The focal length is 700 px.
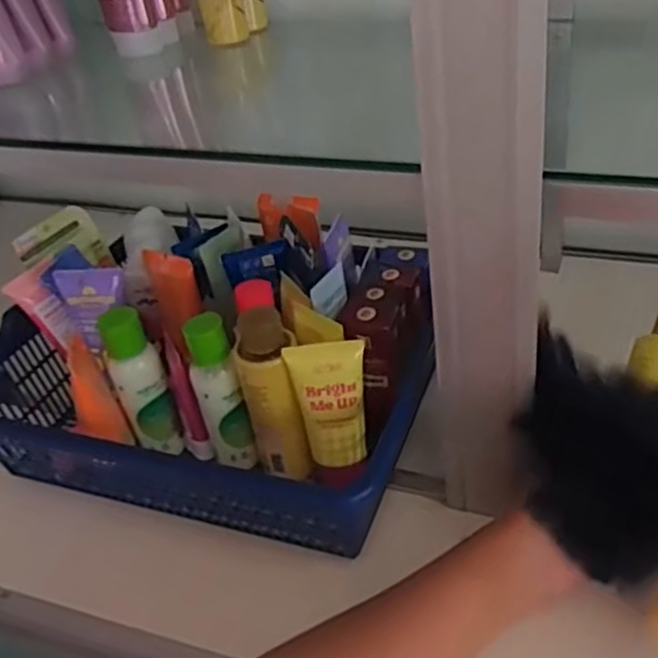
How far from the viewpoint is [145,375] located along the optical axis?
1.743 ft

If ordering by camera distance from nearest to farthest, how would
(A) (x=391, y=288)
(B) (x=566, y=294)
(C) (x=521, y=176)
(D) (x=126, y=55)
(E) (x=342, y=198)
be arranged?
1. (C) (x=521, y=176)
2. (A) (x=391, y=288)
3. (D) (x=126, y=55)
4. (B) (x=566, y=294)
5. (E) (x=342, y=198)

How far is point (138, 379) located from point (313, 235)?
0.559ft

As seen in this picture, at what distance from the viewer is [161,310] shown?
0.618 m

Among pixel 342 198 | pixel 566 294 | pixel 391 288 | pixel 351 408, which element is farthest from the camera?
pixel 342 198

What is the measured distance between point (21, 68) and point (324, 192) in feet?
1.236

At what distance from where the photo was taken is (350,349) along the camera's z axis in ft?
1.518

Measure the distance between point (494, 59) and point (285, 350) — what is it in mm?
237

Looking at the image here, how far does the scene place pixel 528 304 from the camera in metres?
0.365

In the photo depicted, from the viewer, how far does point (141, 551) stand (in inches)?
46.53

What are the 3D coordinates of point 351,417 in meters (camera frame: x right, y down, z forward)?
(0.018, 0.058, 0.480)

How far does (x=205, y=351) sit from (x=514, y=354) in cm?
21.2

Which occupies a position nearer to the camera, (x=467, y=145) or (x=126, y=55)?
(x=467, y=145)

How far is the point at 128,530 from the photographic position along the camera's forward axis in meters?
1.164

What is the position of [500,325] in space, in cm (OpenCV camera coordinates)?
(9.6, -0.3, 38.2)

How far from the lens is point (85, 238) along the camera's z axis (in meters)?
0.626

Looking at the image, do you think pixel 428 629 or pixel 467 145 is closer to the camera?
pixel 467 145

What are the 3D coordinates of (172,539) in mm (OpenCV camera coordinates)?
(-243, 331, 1176)

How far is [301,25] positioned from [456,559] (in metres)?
0.556

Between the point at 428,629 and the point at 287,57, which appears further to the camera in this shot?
the point at 287,57

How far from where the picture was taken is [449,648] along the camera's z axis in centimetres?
40.1

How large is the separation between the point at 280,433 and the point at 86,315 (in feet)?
0.596

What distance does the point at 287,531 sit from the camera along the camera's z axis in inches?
19.40
